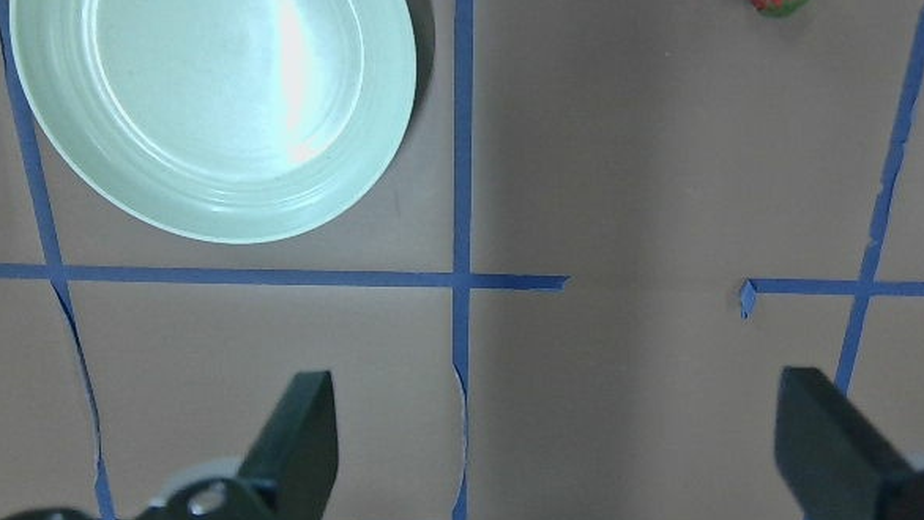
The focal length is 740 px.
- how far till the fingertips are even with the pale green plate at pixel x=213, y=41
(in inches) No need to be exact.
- 9in
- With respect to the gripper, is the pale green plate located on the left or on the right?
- left
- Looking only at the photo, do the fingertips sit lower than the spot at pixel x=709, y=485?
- no
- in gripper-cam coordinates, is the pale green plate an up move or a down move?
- up
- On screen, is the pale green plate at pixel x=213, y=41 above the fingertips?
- yes
